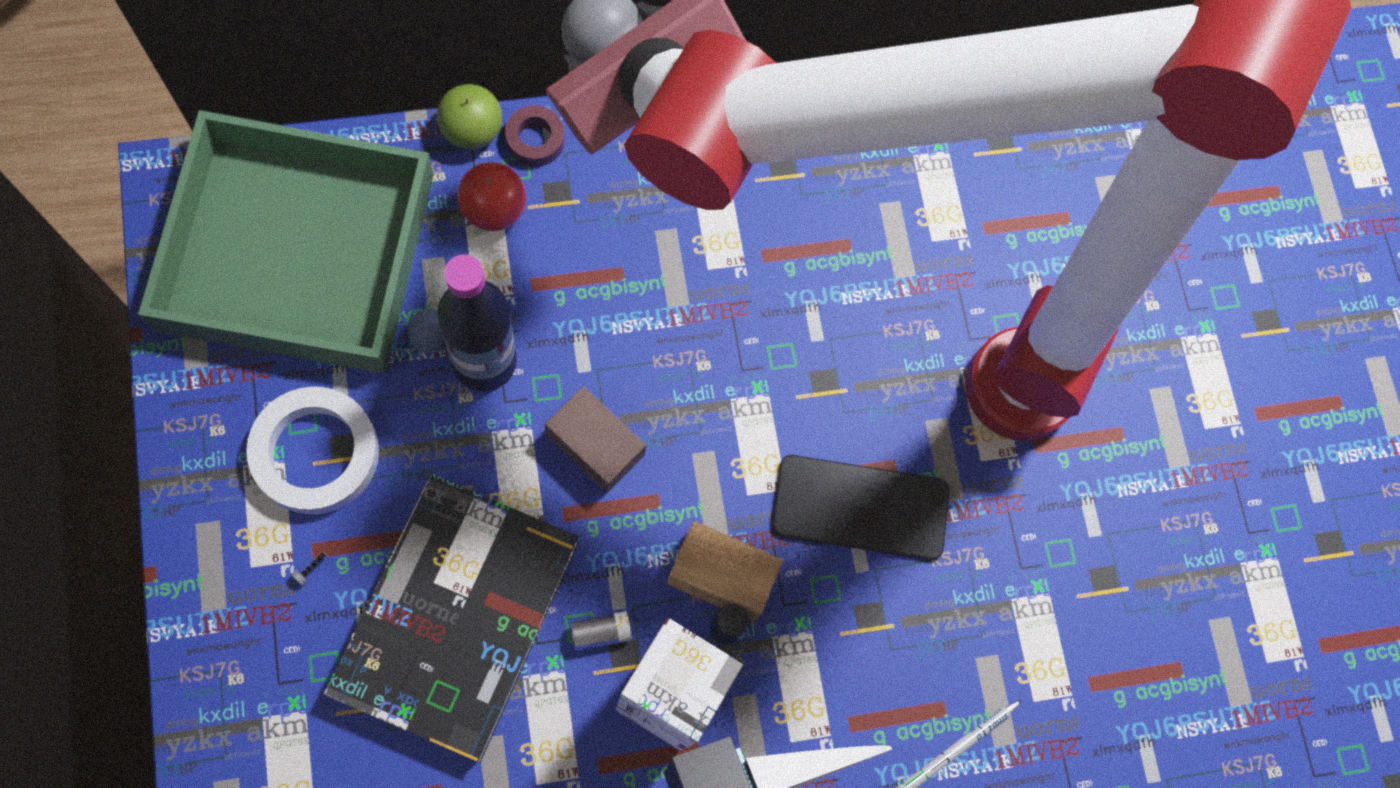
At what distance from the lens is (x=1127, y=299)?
1.05 metres

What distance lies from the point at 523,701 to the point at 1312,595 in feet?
2.42

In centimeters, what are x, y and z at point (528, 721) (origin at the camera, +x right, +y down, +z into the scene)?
(-15.0, 28.7, 122.8)

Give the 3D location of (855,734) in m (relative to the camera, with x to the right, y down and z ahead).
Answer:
(0.138, 0.303, 1.247)

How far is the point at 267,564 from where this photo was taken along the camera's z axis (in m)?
1.25

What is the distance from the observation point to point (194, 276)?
1313 mm

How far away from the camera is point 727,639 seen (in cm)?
121.9

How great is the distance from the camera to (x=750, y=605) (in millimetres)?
1217

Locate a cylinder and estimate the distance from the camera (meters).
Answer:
(729,624), 1.189 meters

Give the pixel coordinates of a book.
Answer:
(454, 617)

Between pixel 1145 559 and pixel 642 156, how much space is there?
2.208ft

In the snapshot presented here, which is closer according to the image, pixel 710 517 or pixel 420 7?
pixel 710 517

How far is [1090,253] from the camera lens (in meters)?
1.02

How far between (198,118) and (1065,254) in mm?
843

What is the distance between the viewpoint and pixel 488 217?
1306mm

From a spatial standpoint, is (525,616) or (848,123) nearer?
(848,123)

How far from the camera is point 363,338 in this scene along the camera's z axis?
1.31 metres

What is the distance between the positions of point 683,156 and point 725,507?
1.562 feet
